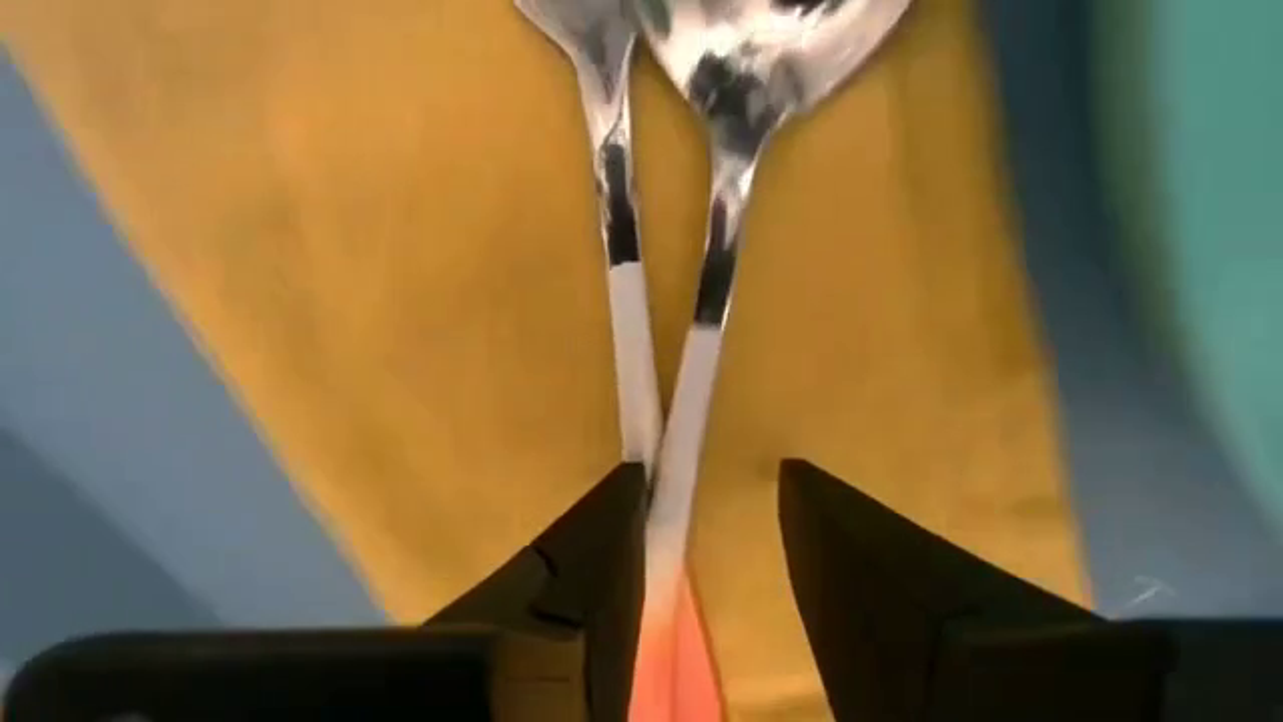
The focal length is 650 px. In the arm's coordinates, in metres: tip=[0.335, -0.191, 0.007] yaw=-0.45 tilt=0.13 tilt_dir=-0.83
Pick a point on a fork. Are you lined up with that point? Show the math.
Fork: pixel (610, 239)
Spot straight below the gripper: (706, 482)
Offset right in the picture ≈ -0.016 m
Offset up in the picture ≈ 0.041 m
Picture right, in the arm's axes = (cos(yaw), sin(yaw)) = (cos(-0.45), sin(-0.45)) = (0.900, -0.435)
Picture up, in the arm's axes = (-sin(yaw), cos(yaw)) = (0.435, 0.900)
Move = offset right × picture right + offset up × picture up = -0.016 × (0.900, -0.435) + 0.041 × (0.435, 0.900) = (0.003, 0.044) m
Goal = tip + move = (0.335, -0.191) + (0.003, 0.044) = (0.338, -0.147) m
Distance to move = √(0.003² + 0.044²) = 0.044 m
Lined up (within 0.02 m)? 0.044 ≥ 0.02, so no
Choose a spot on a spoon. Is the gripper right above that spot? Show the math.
Spoon: pixel (706, 329)
Spot straight below the gripper: (706, 482)
Offset right in the picture ≈ -0.001 m
Offset up in the picture ≈ 0.027 m
Picture right, in the arm's axes = (cos(yaw), sin(yaw)) = (cos(-0.45), sin(-0.45)) = (0.900, -0.435)
Picture up, in the arm's axes = (-sin(yaw), cos(yaw)) = (0.435, 0.900)
Move = offset right × picture right + offset up × picture up = -0.001 × (0.900, -0.435) + 0.027 × (0.435, 0.900) = (0.011, 0.025) m
Goal = tip + move = (0.335, -0.191) + (0.011, 0.025) = (0.346, -0.166) m
Distance to move = √(0.011² + 0.025²) = 0.027 m
Lined up (within 0.02 m)? 0.027 ≥ 0.02, so no
